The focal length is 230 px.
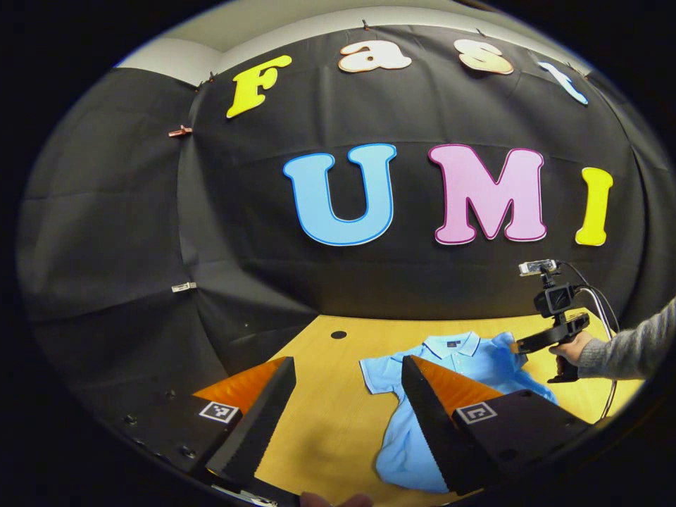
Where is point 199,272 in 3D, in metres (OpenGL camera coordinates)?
(-0.508, -0.077, -0.713)

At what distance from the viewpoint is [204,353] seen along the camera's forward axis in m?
0.680

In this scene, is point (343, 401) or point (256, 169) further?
point (256, 169)

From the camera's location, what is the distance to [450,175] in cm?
52.8

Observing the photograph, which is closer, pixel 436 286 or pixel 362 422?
pixel 362 422

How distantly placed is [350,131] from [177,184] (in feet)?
2.158

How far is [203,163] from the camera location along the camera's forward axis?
27.70 inches

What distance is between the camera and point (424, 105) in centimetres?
49.5

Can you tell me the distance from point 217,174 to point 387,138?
0.607 m

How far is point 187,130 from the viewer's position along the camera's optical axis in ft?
2.108

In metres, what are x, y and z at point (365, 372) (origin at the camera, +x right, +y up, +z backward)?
(0.067, -0.345, -0.498)

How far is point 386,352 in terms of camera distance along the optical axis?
1.879 ft

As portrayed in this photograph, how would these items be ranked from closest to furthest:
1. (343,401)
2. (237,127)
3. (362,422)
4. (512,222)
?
(362,422), (343,401), (512,222), (237,127)

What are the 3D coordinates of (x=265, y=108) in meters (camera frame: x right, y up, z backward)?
(-0.263, 0.578, -0.606)

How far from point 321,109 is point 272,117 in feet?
0.573

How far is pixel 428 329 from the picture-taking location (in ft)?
2.143

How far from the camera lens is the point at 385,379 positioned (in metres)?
0.463

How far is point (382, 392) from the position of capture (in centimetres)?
41.0

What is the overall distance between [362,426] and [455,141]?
0.818 m

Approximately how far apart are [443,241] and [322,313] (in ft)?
1.768

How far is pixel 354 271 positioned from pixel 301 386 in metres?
0.421

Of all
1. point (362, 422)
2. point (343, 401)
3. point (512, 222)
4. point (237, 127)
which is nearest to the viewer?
point (362, 422)
